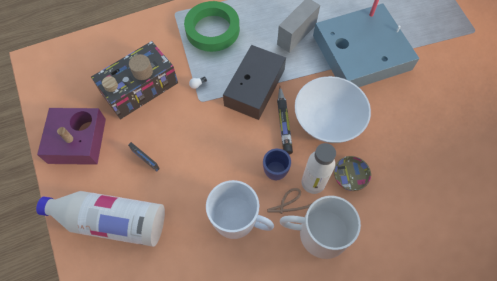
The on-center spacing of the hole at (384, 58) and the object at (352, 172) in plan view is 0.235 metres.
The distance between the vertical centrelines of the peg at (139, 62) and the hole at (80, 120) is 0.138 metres.
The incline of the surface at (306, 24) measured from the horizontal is 89°.
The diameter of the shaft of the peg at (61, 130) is 0.014 metres.
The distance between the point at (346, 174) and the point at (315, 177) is 0.103 metres.
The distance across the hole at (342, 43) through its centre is 0.026 metres.
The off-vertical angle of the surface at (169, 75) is 0°.
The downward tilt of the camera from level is 65°.
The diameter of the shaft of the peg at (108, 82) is 0.024 metres.
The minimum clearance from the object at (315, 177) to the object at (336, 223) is 0.030 metres.
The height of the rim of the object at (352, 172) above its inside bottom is 0.012 metres.
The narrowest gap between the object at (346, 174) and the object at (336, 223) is 0.043 metres.
